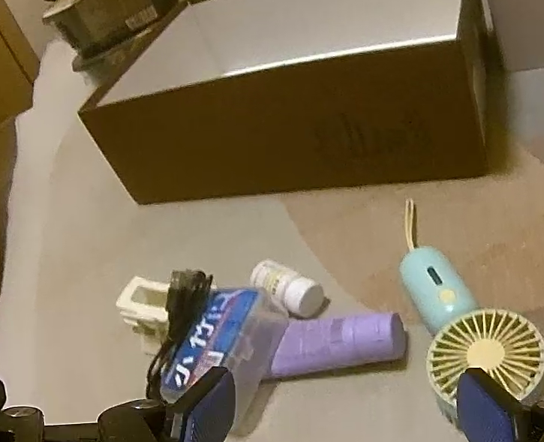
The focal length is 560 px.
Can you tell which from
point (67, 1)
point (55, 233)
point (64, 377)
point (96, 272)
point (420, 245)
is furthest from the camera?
point (67, 1)

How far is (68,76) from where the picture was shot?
3.265ft

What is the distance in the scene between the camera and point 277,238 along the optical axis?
0.45 meters

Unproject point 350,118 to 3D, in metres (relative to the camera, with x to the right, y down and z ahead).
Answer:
(0.056, -0.075, 0.404)

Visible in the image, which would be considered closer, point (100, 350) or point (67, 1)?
point (100, 350)

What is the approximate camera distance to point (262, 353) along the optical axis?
336 mm

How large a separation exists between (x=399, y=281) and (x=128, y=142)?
0.28 metres

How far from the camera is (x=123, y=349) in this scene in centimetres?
42.1

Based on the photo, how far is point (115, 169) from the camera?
0.53 m

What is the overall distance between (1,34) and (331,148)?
1.75 meters

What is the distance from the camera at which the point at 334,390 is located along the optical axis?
325mm

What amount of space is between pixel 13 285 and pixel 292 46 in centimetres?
39.3

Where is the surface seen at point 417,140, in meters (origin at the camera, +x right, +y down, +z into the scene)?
(0.106, -0.060, 0.401)

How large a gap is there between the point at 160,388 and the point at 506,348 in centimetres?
21.2

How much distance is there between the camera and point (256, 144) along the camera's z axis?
451 mm

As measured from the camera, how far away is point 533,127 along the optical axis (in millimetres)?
424

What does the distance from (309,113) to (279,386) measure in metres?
0.20

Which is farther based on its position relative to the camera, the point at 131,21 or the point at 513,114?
the point at 131,21

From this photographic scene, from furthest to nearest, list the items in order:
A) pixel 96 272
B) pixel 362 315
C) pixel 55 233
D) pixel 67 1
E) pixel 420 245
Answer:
pixel 67 1
pixel 55 233
pixel 96 272
pixel 420 245
pixel 362 315

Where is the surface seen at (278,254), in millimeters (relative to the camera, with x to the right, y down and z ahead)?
(5, 26, 431)

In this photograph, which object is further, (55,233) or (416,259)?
(55,233)

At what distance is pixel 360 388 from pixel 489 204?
0.17 metres

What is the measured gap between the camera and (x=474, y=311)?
296 mm
